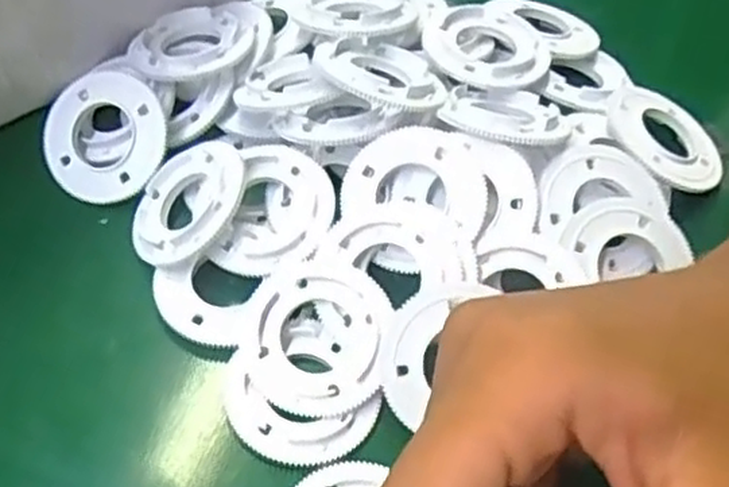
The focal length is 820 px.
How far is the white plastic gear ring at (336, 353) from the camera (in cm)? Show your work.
Opposite edges: (314, 260), (314, 418)
Actual size ≈ 4.5 cm
Size in pixels = 418 − 260 = 158 px
Distance from the camera = focal length × actual size / size in pixels = 820 × 4.5 / 158 = 23.4 cm
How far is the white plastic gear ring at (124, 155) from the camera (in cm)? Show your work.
Opposite edges: (104, 70), (104, 204)
Actual size ≈ 4.4 cm
Size in pixels = 204 − 70 = 134 px
Distance from the camera = focal length × actual size / size in pixels = 820 × 4.4 / 134 = 26.9 cm
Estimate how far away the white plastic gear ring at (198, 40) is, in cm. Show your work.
Opposite edges: (132, 64), (251, 26)
Actual size ≈ 4.3 cm
Size in pixels = √((251 − 132)² + (64 − 26)²) = 125 px
Distance from the camera = focal length × actual size / size in pixels = 820 × 4.3 / 125 = 28.2 cm
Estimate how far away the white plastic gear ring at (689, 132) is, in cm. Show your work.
Opposite edges: (612, 93), (718, 184)
Actual size ≈ 4.7 cm
Size in pixels = √((718 − 612)² + (184 − 93)²) = 140 px
Distance from the camera = focal length × actual size / size in pixels = 820 × 4.7 / 140 = 27.5 cm
